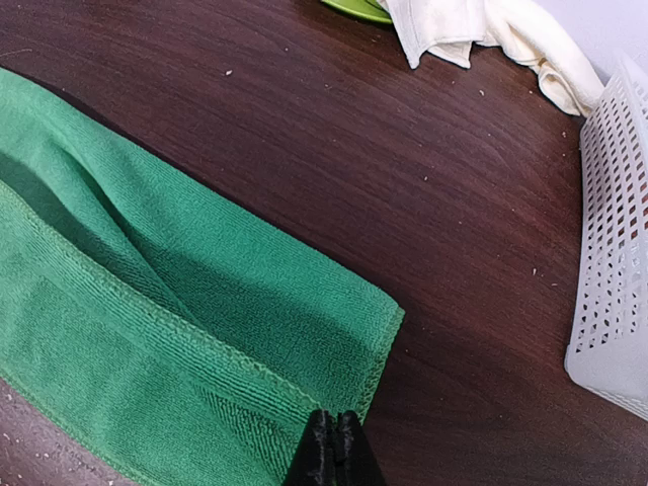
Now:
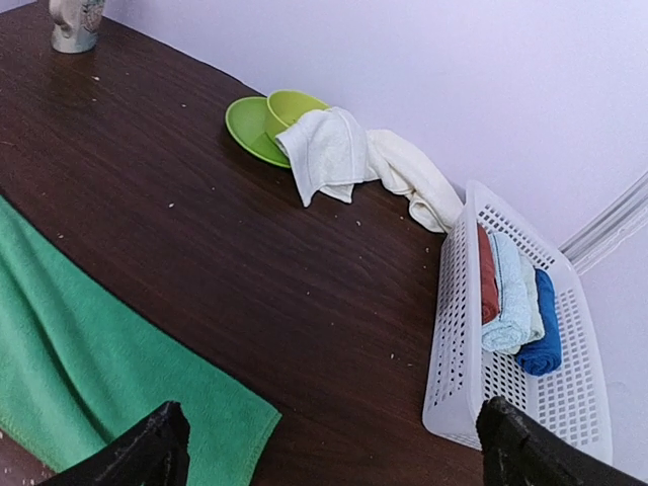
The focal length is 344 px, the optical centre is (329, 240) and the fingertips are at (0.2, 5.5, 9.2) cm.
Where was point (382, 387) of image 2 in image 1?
[522, 315]
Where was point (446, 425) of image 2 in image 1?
[603, 380]
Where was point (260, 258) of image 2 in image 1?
[357, 130]
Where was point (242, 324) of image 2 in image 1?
[334, 222]
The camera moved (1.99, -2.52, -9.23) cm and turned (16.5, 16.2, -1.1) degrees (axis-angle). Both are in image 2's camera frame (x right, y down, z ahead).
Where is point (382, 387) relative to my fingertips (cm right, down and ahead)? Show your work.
Same point in image 1: (522, 315)
Lens distortion: too large to triangulate
Depth by eye ≈ 30.2 cm
Right of the camera ≈ 5.0 cm
Down from the camera ≈ 13.8 cm
Offset = (right, down, depth) − fingertips = (5.0, 13.8, 30.2) − (0.2, 5.5, 9.2) = (4.8, 8.3, 21.0) cm
Is that point where the fingertips would close? no
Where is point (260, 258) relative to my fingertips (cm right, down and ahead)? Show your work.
Same point in image 1: (357, 130)
Lens distortion: too large to triangulate
Depth by eye ≈ 32.6 cm
Right of the camera = (x − centre x) × depth / focal length = (260 − 329) × 32.6 / 344 = -6.5 cm
Down from the camera = (y − centre y) × depth / focal length = (258 − 240) × 32.6 / 344 = 1.7 cm
Offset = (right, down, depth) − fingertips = (-6.5, 1.7, 32.6) − (0.2, 5.5, 9.2) = (-6.7, -3.8, 23.4) cm
Is that point where the fingertips would close? no
